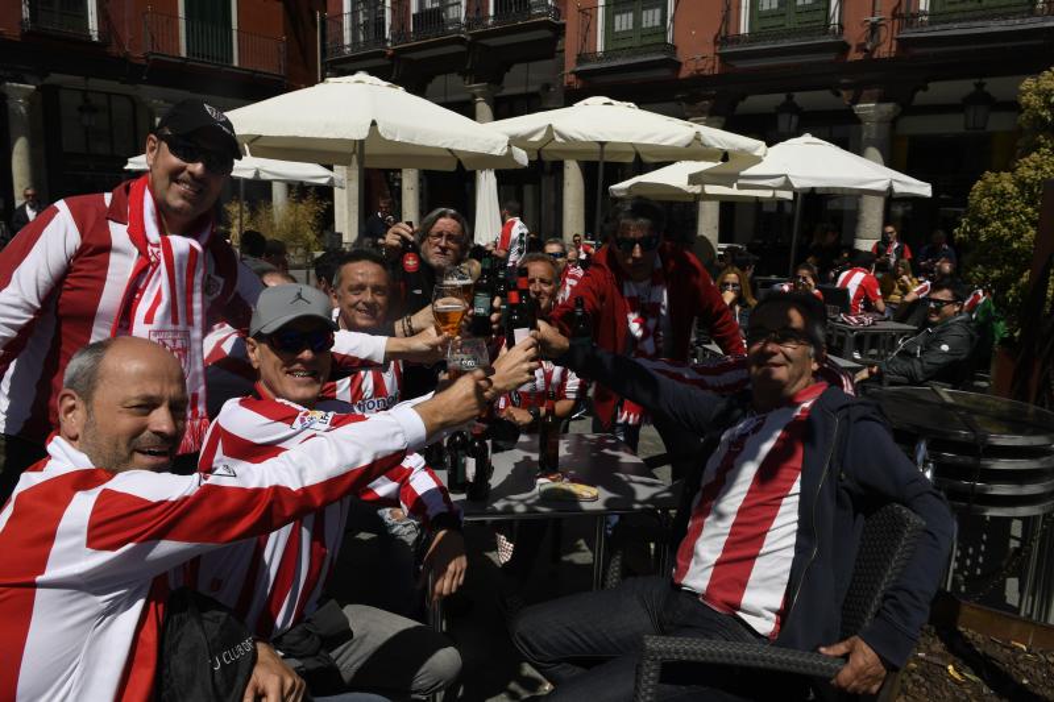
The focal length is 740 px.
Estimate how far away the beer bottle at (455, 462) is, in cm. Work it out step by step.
Edges: (457, 431), (457, 492)
Real span ≈ 24.0 cm
Apparent span = 492 - 431 = 61 px
Depth = focal length × real span / apparent span = 740 × 24.0 / 61 = 291.1 cm
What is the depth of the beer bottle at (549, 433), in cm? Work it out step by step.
Edges: (551, 400), (547, 476)
Real span ≈ 33.0 cm
Apparent span = √((551 - 547)² + (476 - 400)²) = 76 px
Depth = focal length × real span / apparent span = 740 × 33.0 / 76 = 321.3 cm
